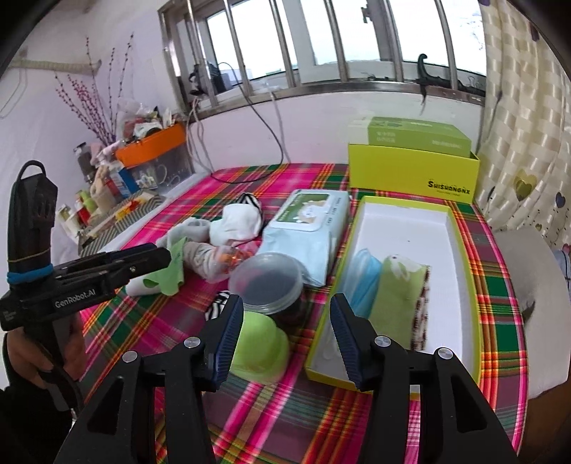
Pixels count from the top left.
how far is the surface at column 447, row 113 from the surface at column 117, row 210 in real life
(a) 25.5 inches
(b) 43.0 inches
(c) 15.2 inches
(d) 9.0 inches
(b)

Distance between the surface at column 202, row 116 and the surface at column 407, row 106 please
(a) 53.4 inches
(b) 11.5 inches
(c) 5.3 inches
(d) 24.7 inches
(d)

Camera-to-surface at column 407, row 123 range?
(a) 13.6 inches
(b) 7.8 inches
(a)

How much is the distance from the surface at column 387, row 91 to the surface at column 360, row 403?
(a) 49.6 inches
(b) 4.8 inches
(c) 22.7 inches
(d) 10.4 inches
(c)

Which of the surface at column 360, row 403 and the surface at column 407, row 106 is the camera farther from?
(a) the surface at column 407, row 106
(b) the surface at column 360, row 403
(a)

